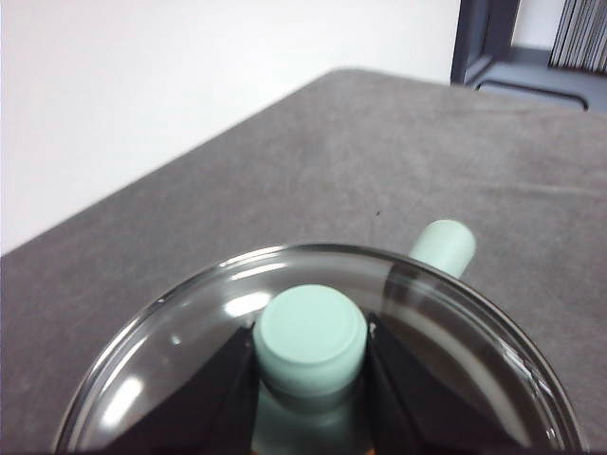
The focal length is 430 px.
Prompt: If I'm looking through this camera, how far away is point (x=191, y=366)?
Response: About 17.0 centimetres from the camera.

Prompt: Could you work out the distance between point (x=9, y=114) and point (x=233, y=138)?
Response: Roughly 27.1 centimetres.

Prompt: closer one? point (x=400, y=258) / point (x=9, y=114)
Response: It's point (x=400, y=258).

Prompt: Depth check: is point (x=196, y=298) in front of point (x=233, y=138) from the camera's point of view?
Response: yes

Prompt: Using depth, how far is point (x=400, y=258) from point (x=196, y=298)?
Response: Approximately 9.0 centimetres.

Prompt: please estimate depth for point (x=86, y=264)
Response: Around 42.1 centimetres.

